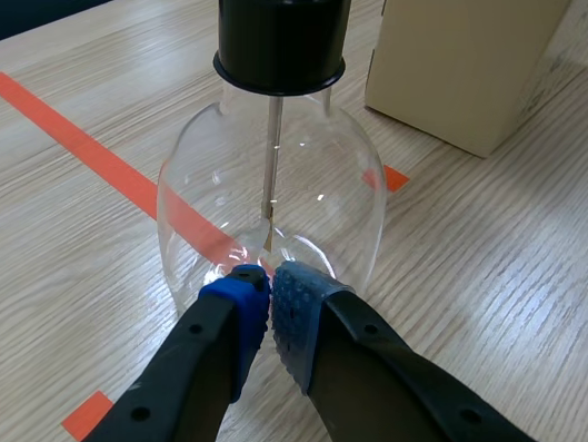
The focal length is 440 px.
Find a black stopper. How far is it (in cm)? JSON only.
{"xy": [280, 33], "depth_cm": 11.4}
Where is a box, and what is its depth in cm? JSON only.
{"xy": [468, 61], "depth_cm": 25.7}
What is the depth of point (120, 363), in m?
0.198
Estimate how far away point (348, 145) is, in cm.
15.0
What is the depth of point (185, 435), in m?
0.078
